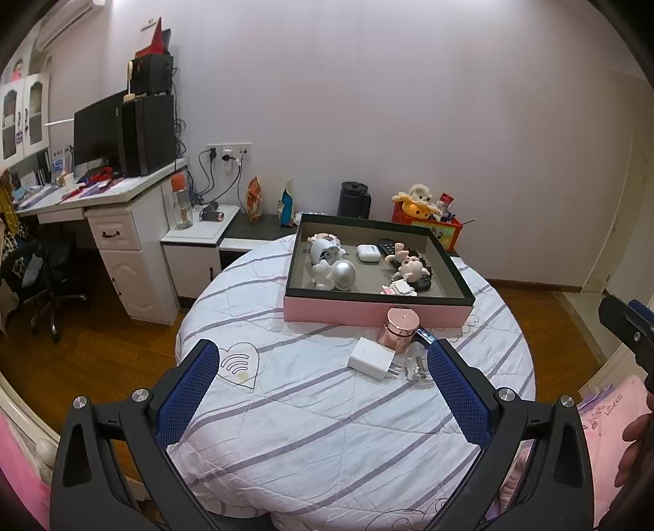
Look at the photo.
(1) Hey, which is nearer the camera, the spot at (487, 303) or the spot at (455, 191)?
Solution: The spot at (487, 303)
(2) Note to self: check how much farther the spot at (188, 132) is from the camera than the spot at (442, 421). Report lengths in inches.
Solution: ~32.9 inches
(3) Who is nearer to the camera, the spot at (278, 56) or the spot at (176, 279)?
Solution: The spot at (278, 56)
(4) Could you work out the distance between the spot at (442, 421) and the spot at (188, 132) in inches?
Solution: ~58.7 inches
(5) I need to know: is the spot at (265, 237) over 20 inches from the camera?
Solution: Yes
